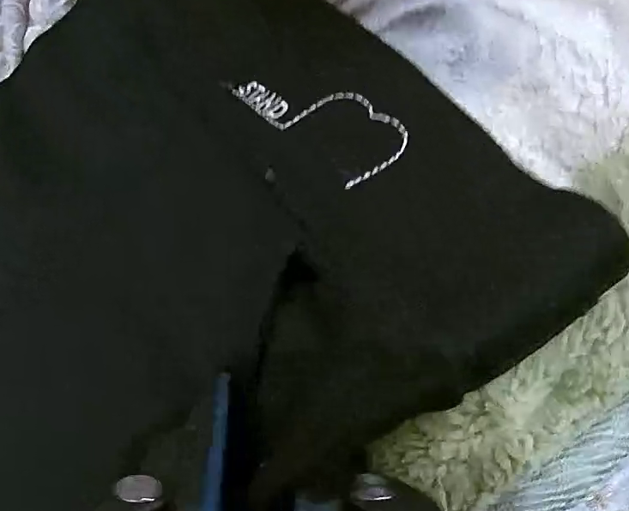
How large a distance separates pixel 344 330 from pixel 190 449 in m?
0.04

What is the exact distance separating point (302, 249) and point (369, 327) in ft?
0.09

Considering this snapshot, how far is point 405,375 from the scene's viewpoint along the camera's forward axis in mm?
98

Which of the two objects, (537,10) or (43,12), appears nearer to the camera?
(537,10)

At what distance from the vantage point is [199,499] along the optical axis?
0.257 ft

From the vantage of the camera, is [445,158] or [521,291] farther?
[445,158]

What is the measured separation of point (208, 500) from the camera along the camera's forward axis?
7.8 centimetres

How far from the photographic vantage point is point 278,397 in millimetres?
113

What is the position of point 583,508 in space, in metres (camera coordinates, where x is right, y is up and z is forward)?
(0.064, -0.057, 0.100)

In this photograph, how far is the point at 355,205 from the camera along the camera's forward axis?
0.12m

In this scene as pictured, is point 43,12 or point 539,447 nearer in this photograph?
point 539,447

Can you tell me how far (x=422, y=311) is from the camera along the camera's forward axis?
10.2cm

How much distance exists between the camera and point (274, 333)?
0.400ft

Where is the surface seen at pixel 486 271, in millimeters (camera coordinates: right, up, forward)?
(34, -3, 101)

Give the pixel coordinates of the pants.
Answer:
(126, 192)

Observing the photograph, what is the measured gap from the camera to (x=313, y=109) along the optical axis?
0.14 meters

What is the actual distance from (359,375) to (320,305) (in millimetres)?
20

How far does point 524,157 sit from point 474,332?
2.43 inches
